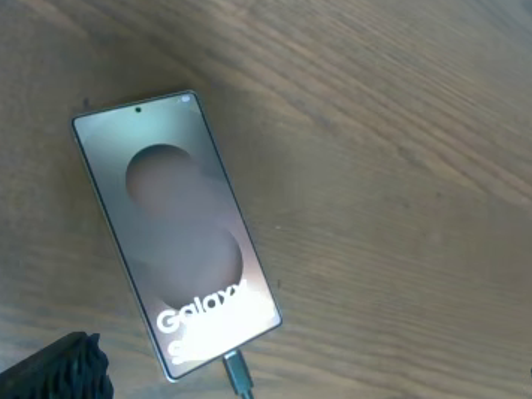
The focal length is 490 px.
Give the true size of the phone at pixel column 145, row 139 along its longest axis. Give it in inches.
Approximately 6.2 inches
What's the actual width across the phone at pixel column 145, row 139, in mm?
Approximately 75 millimetres
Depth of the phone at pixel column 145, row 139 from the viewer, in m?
Approximately 0.289 metres
